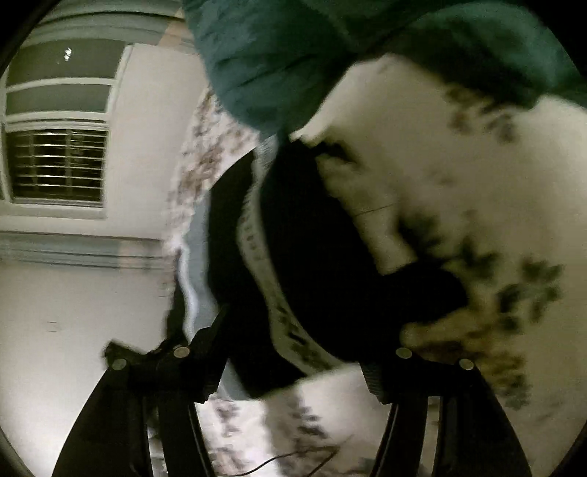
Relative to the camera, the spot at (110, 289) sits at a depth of 1547 mm.
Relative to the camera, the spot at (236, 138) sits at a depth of 403 mm.
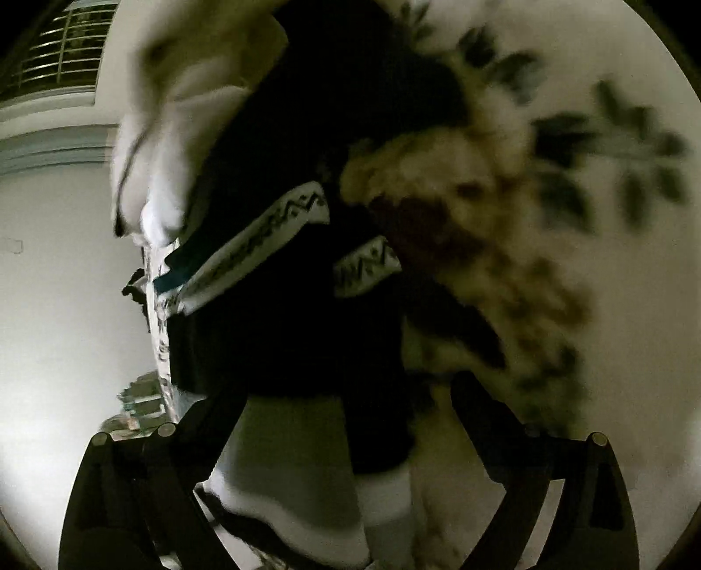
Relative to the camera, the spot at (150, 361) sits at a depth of 1606 mm.
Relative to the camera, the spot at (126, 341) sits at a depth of 1478 mm.
